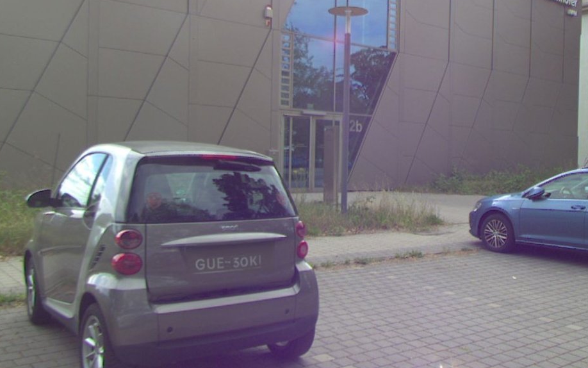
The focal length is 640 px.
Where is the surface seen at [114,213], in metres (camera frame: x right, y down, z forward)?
(-1.14, 0.18, 4.24)

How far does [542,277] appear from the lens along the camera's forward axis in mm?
8064

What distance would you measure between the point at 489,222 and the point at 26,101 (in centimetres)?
1133

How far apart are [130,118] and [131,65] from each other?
134 cm

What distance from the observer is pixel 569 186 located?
10608 mm

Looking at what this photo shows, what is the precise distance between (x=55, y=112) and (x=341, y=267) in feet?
34.2

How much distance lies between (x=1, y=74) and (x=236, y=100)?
6.19m

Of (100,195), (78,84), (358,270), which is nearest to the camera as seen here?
(100,195)

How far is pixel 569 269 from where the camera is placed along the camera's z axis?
8.70 metres

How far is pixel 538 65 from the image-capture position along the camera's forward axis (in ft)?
91.2

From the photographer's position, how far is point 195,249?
4.13m

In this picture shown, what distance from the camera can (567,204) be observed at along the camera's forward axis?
9.16m

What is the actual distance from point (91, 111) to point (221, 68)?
3904 millimetres

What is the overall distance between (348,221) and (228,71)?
8.28 meters

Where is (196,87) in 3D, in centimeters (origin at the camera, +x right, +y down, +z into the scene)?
(-269, -262, 1827)

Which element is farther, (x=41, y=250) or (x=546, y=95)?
(x=546, y=95)

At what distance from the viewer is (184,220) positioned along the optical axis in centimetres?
410

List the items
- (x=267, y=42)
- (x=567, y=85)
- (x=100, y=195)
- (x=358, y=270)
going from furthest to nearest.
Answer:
(x=567, y=85), (x=267, y=42), (x=358, y=270), (x=100, y=195)

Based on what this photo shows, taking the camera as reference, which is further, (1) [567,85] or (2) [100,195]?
(1) [567,85]

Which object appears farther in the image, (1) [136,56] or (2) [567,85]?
(2) [567,85]

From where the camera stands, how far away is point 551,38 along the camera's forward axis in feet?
92.5

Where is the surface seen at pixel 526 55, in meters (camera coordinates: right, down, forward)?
(10.34, -5.50, 27.25)

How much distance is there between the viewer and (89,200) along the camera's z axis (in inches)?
184
